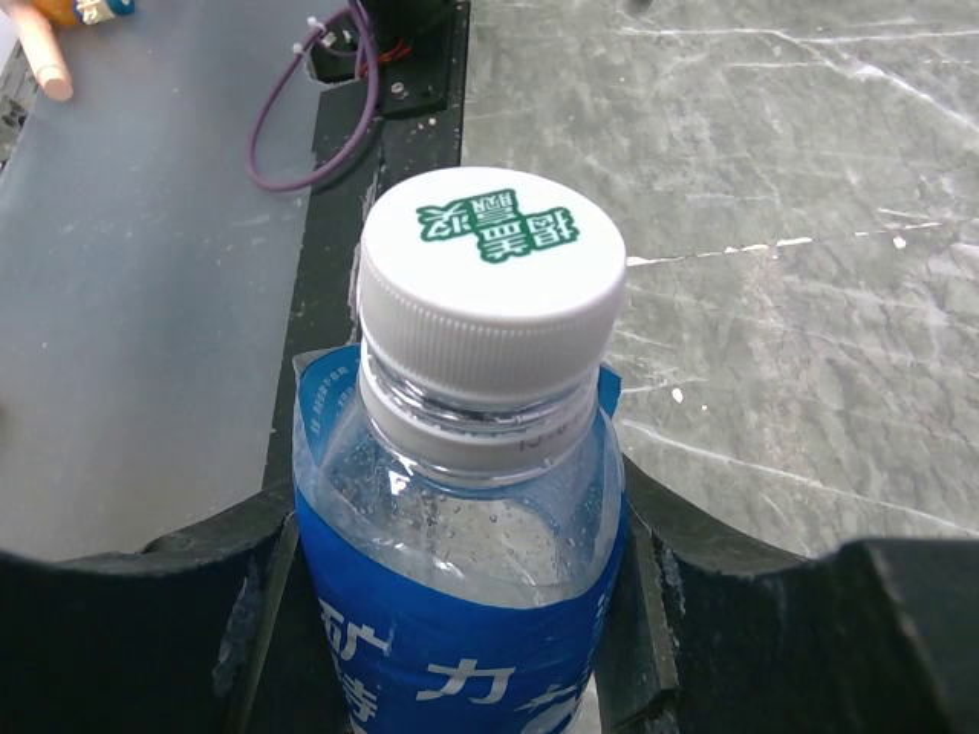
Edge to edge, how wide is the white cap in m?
0.03 m
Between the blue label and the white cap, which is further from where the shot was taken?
the blue label
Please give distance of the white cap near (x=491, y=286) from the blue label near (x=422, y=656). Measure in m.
0.05 m
